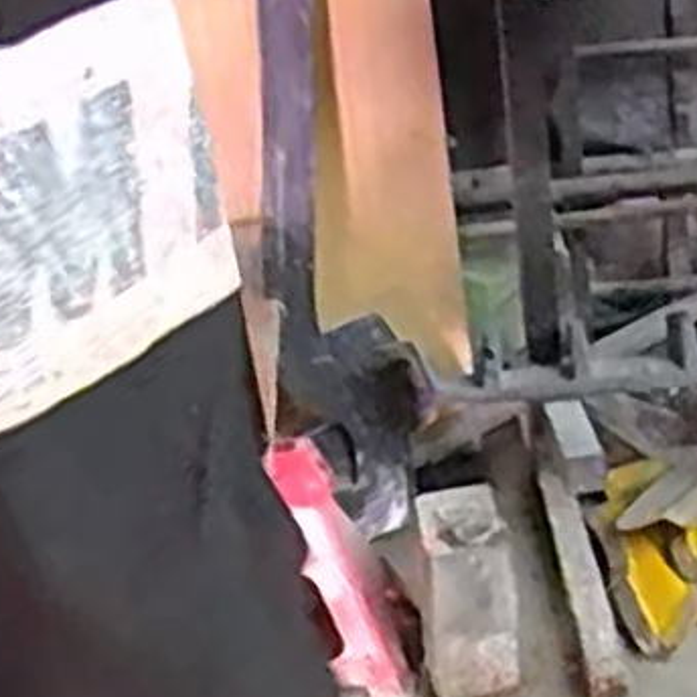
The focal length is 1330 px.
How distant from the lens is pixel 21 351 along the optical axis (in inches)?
8.65

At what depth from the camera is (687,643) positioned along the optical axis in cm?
182.3

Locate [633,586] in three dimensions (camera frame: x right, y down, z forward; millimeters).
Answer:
(403, 338, 1841)

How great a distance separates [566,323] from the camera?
2.03 metres

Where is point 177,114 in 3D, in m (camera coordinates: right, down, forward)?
(-0.030, -0.042, 0.249)

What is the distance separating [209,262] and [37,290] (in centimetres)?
4.3

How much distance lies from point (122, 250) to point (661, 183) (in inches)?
91.32

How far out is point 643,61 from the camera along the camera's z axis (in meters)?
2.44

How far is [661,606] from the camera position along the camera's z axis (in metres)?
1.83

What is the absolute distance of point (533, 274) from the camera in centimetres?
206.7

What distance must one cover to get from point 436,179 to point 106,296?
6.502 feet

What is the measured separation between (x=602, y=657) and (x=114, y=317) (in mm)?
1589

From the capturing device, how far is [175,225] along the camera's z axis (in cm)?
24.7

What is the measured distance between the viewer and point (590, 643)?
172.9cm

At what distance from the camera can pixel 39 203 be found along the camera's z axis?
220 millimetres

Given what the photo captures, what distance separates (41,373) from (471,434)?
6.782 ft

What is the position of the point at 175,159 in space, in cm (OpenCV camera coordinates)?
(-3.1, -3.4, 24.8)

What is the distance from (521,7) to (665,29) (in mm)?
521
